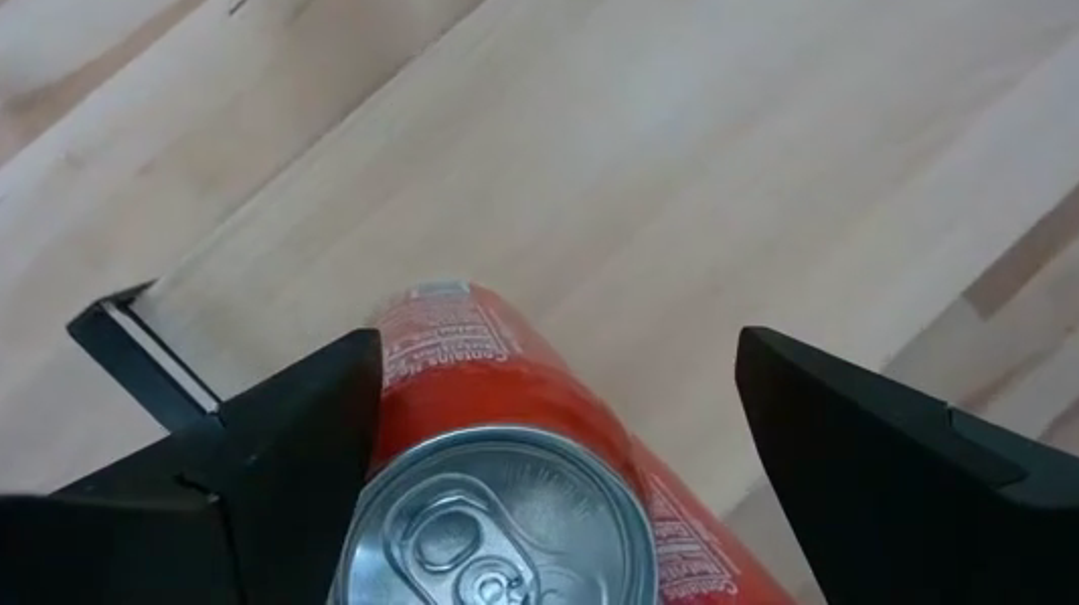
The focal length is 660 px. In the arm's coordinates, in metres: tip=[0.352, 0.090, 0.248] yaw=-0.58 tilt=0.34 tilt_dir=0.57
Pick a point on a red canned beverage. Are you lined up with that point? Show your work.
Red canned beverage: at (527, 510)
Going straight down, the gripper lands at: (488, 291)
Offset right in the image ≈ -0.008 m, ignoring height (the point only appears right of the landing spot because of the viewpoint)
Offset up in the image ≈ -0.022 m
Image right, in the arm's axes = (cos(yaw), sin(yaw)) = (cos(-0.58), sin(-0.58)) = (0.836, -0.548)
Image up, in the arm's axes = (-sin(yaw), cos(yaw)) = (0.548, 0.836)
Move = offset right · image right + offset up · image up = -0.008 · (0.836, -0.548) + (-0.022) · (0.548, 0.836) = (-0.019, -0.014) m
Target = tip + move = (0.352, 0.090) + (-0.019, -0.014) = (0.333, 0.076) m
Length of the move = √((-0.019)² + (-0.014)²) = 0.024 m
Lined up (within 0.02 m)? 0.024 ≥ 0.02, so no
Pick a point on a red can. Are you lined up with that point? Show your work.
Red can: at (476, 373)
Going straight down, the gripper lands at: (488, 291)
Offset right in the image ≈ -0.014 m
Offset up in the image ≈ -0.004 m
Image right, in the arm's axes = (cos(yaw), sin(yaw)) = (cos(-0.58), sin(-0.58)) = (0.836, -0.548)
Image up, in the arm's axes = (-sin(yaw), cos(yaw)) = (0.548, 0.836)
Move = offset right · image right + offset up · image up = -0.014 · (0.836, -0.548) + (-0.004) · (0.548, 0.836) = (-0.014, 0.004) m
Target = tip + move = (0.352, 0.090) + (-0.014, 0.004) = (0.338, 0.094) m
Length of the move = √((-0.014)² + 0.004²) = 0.015 m
Lined up (within 0.02 m)? 0.015 < 0.02, so yes
